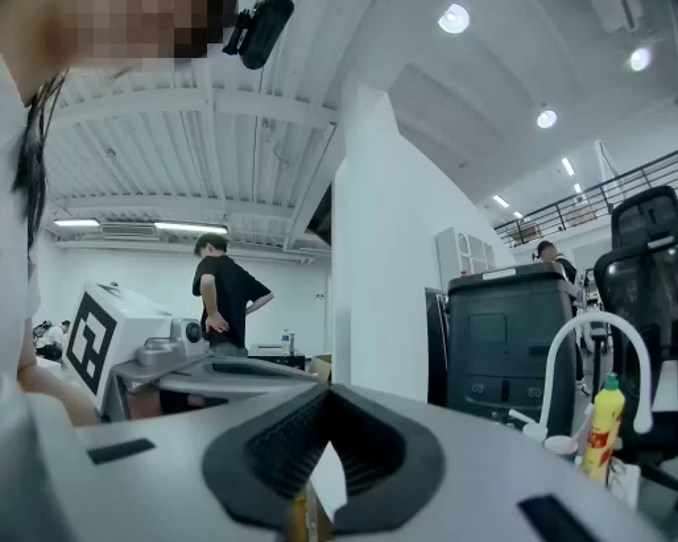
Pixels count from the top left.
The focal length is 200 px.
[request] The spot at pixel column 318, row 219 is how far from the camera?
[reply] 2.97 m
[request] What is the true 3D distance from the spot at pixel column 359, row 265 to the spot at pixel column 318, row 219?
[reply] 2.29 m
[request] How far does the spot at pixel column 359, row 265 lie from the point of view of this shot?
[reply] 0.84 m
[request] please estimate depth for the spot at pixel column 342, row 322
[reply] 1.52 m
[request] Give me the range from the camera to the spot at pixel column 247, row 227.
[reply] 3.36 m
